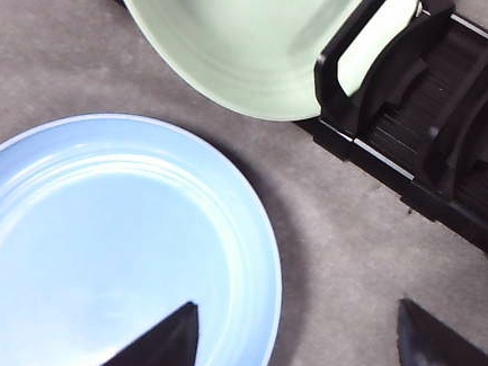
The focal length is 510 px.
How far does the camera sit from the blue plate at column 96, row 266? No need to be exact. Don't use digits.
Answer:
twenty-eight centimetres
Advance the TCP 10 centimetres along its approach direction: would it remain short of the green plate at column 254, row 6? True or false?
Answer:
true
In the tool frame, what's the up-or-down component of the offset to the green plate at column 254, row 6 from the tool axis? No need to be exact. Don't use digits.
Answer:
seven centimetres up
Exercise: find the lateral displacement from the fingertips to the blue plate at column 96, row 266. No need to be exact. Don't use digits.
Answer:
eleven centimetres to the left
